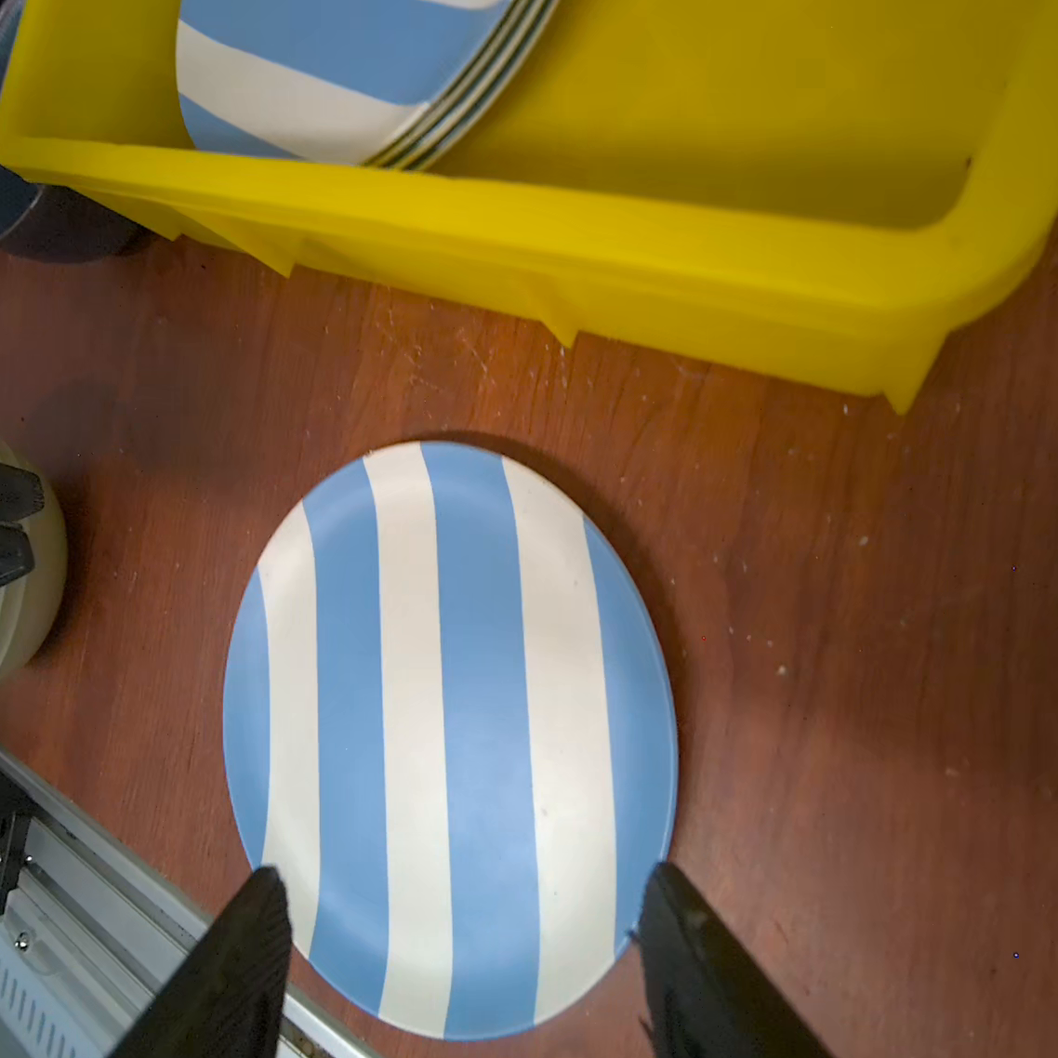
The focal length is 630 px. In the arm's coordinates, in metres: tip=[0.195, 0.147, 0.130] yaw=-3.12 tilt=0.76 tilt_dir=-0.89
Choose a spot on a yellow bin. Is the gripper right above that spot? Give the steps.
Yellow bin: at (922, 109)
Spot straight below the gripper: (645, 754)
Gap right in the picture ≈ 0.084 m
Gap up in the picture ≈ 0.172 m
Picture right, in the arm's axes = (cos(yaw), sin(yaw)) = (cos(-3.12), sin(-3.12)) = (-1.000, -0.022)
Picture up, in the arm's axes = (-sin(yaw), cos(yaw)) = (0.022, -1.000)
Move = gap right × picture right + gap up × picture up = 0.084 × (-1.000, -0.022) + 0.172 × (0.022, -1.000) = (-0.080, -0.174) m
Target = tip + move = (0.195, 0.147) + (-0.080, -0.174) = (0.115, -0.027) m
Distance to move = √((-0.080)² + (-0.174)²) = 0.192 m
Lined up (within 0.02 m)? 0.192 ≥ 0.02, so no
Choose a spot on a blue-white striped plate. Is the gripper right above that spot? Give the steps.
Blue-white striped plate: at (452, 729)
Spot straight below the gripper: (645, 754)
Gap right in the picture ≈ -0.073 m
Gap up in the picture ≈ 0.002 m
Picture right, in the arm's axes = (cos(yaw), sin(yaw)) = (cos(-3.12), sin(-3.12)) = (-1.000, -0.022)
Picture up, in the arm's axes = (-sin(yaw), cos(yaw)) = (0.022, -1.000)
Move = gap right × picture right + gap up × picture up = -0.073 × (-1.000, -0.022) + 0.002 × (0.022, -1.000) = (0.073, 0.000) m
Target = tip + move = (0.195, 0.147) + (0.073, 0.000) = (0.268, 0.147) m
Distance to move = √(0.073² + 0.000²) = 0.073 m
Lined up (within 0.02 m)? 0.073 ≥ 0.02, so no
